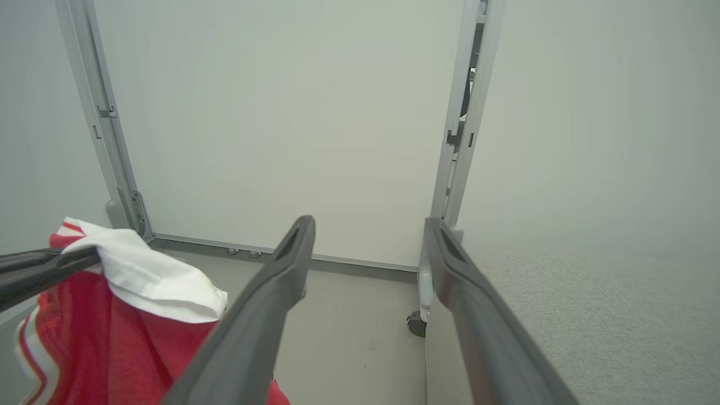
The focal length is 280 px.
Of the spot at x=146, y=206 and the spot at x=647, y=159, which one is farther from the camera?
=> spot at x=146, y=206
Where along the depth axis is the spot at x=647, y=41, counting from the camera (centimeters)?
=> 55.8
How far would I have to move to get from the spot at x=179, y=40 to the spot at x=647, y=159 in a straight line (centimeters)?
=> 120.8
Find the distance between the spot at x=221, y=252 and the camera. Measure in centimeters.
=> 100.7
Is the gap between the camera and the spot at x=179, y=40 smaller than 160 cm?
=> yes
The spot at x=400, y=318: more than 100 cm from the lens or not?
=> no
